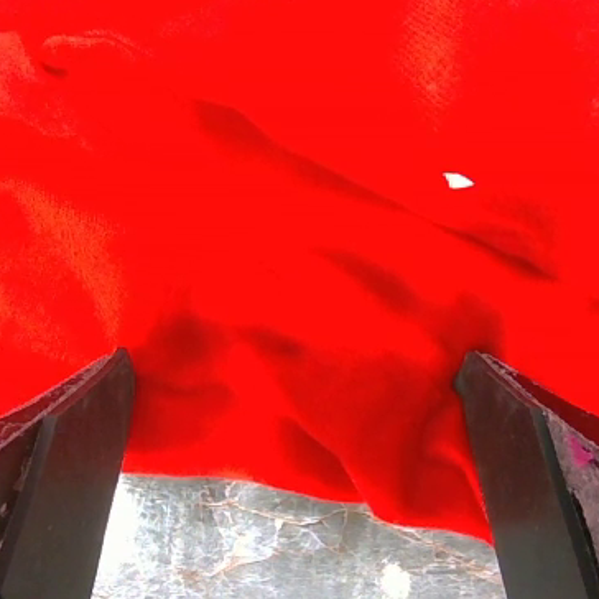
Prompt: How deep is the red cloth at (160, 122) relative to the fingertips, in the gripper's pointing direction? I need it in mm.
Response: Still 38mm.

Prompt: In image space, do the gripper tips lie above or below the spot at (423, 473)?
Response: In the image, the gripper tips are above the spot at (423, 473).

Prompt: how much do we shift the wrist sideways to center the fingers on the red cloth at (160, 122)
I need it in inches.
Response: Roughly 1.2in left for the red cloth at (160, 122).

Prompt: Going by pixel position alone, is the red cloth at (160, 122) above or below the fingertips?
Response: The red cloth at (160, 122) appears above the fingertips in the photo.

